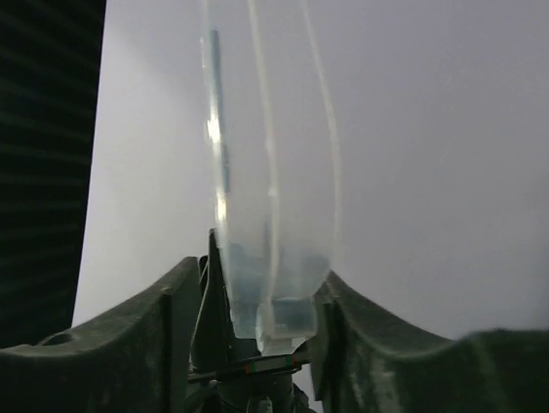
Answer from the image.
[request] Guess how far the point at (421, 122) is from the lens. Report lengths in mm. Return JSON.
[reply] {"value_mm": 666}
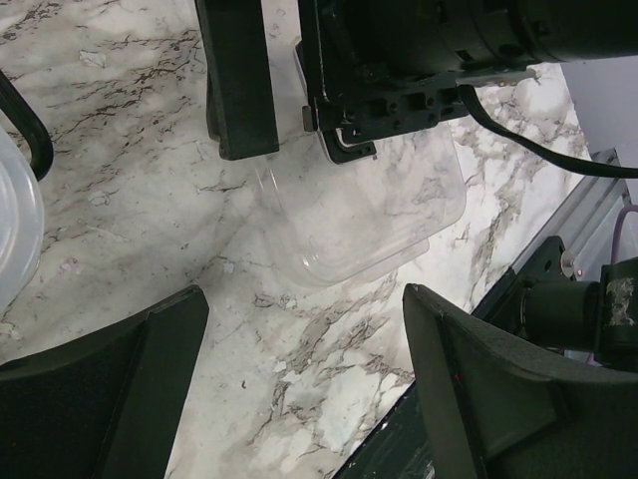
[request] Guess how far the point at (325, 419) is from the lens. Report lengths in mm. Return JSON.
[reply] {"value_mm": 250}
